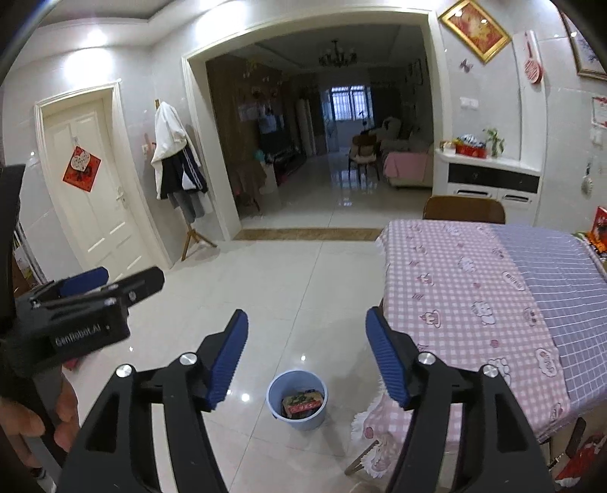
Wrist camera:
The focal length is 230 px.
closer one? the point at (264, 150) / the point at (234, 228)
The point at (234, 228)
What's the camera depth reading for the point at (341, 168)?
474 cm
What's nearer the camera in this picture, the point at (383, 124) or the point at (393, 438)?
The point at (393, 438)
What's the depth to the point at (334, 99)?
527 cm
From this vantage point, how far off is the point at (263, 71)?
364 cm
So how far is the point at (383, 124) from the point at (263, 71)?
320 cm
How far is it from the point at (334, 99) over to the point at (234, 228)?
491 cm
